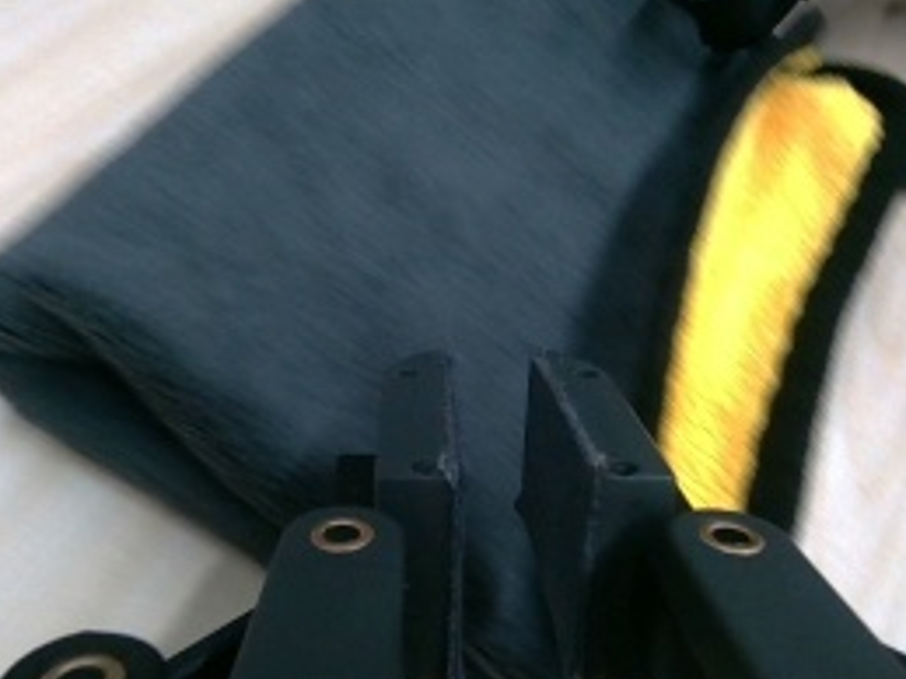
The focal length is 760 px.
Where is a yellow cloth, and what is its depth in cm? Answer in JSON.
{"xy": [806, 134], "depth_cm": 18.8}
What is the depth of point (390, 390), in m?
0.105
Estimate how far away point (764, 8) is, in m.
0.184
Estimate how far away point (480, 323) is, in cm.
16.7
